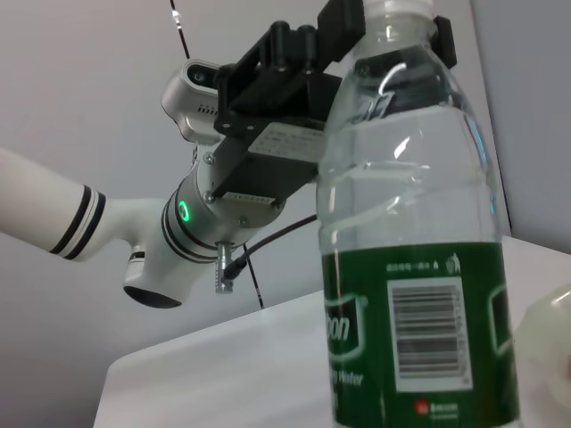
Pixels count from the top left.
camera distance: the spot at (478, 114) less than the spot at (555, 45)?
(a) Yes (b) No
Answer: (b) No
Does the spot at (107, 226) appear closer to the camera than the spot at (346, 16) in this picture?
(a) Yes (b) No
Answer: (b) No
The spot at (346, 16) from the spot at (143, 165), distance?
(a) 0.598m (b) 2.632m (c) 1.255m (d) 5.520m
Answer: (a) 0.598m
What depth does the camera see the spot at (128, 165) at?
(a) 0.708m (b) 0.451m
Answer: (a) 0.708m
